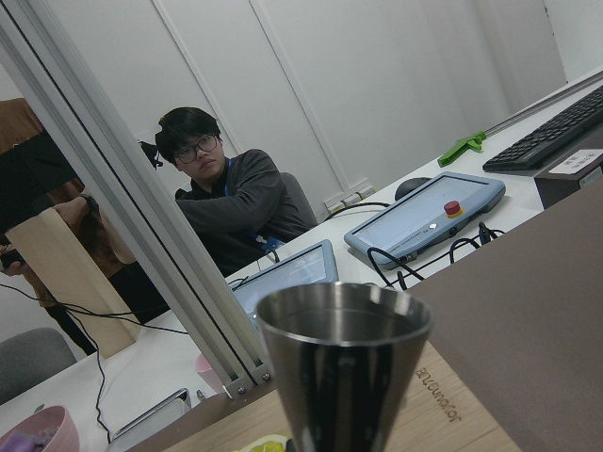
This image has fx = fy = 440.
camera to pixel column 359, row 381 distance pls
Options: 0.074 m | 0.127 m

0.127 m

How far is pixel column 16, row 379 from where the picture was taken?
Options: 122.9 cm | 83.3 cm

122.9 cm

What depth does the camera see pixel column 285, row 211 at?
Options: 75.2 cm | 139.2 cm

139.2 cm

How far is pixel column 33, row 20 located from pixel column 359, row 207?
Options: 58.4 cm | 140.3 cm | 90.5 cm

90.5 cm

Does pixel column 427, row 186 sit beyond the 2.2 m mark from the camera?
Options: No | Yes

No

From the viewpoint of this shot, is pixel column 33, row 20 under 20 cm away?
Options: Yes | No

No

